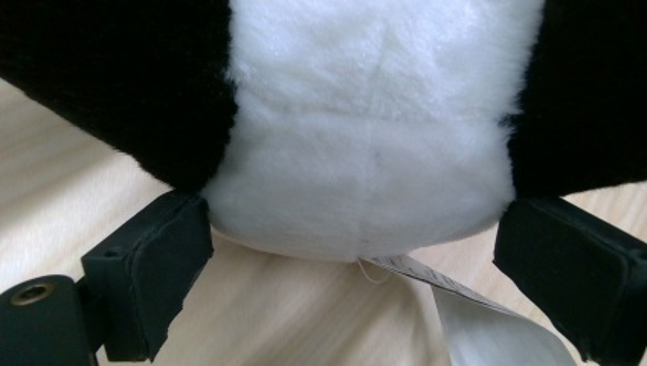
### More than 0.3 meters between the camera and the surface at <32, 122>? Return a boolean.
false

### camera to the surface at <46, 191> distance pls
roughly 12.0 centimeters

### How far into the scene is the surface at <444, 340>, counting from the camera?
roughly 13.2 centimeters

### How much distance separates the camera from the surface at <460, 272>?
roughly 14.7 centimeters

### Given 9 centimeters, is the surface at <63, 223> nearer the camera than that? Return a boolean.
false

